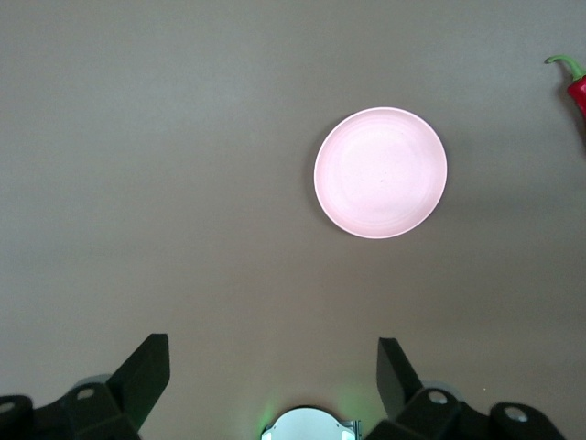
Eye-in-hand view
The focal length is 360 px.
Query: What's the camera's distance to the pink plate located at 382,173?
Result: 0.553 meters
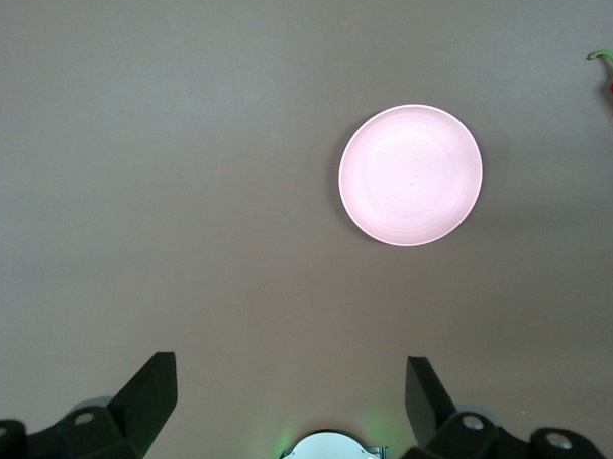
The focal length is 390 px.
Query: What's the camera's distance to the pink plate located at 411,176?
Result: 0.563 meters
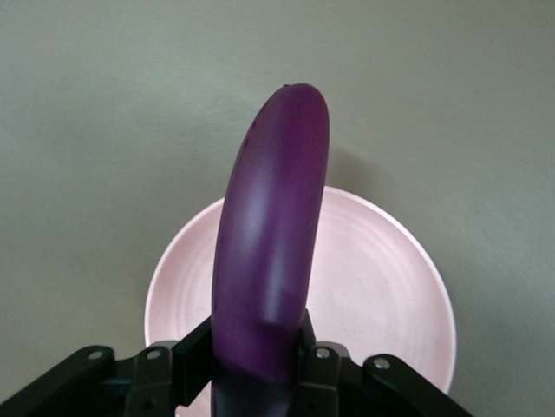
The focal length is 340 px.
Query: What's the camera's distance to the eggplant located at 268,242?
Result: 0.112 meters
